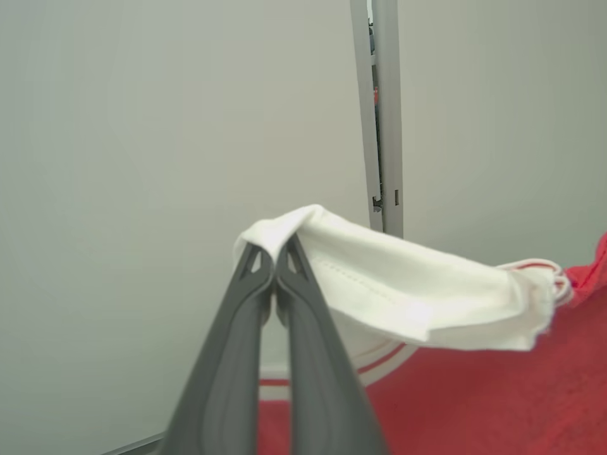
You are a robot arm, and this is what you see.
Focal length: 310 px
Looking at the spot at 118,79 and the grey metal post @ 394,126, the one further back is the grey metal post @ 394,126.
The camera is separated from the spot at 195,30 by 41.6 cm.
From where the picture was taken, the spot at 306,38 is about 47.2 cm away.
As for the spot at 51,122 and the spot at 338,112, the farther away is the spot at 338,112.
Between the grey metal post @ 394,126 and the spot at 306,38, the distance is 21.8 cm.
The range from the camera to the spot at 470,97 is 60.0 cm.
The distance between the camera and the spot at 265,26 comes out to 44.7 cm.
